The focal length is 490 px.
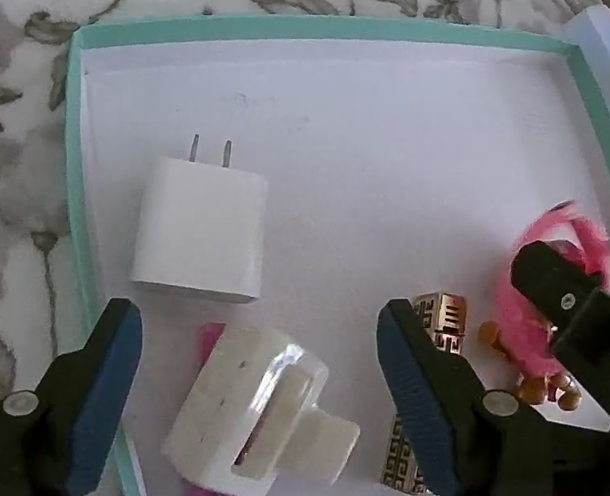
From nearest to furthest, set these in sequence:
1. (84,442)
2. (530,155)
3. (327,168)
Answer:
(84,442), (327,168), (530,155)

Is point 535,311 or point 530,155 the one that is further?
point 530,155

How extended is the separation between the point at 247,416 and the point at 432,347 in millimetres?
69

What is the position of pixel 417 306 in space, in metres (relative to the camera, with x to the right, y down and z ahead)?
(0.046, 0.024, 0.194)

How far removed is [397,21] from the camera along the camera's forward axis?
19.8 centimetres

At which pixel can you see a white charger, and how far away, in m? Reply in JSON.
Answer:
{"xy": [198, 225], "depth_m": 0.150}

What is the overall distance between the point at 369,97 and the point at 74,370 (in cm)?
17.9

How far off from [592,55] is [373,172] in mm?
228

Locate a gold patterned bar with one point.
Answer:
(404,457)

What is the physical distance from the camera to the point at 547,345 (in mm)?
186

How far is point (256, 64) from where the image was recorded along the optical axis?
0.20 m

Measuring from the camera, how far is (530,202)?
9.58 inches

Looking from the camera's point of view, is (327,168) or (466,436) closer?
(466,436)

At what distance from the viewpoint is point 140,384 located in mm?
158

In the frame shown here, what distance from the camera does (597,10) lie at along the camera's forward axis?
0.29m

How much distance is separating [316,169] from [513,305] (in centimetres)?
10.1

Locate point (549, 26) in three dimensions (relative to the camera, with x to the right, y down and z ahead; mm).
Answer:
(182, -152, 297)

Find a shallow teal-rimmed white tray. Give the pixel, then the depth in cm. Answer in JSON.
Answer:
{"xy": [77, 147], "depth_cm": 14.1}

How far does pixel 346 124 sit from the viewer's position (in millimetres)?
209

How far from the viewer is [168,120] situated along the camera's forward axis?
18.0 cm
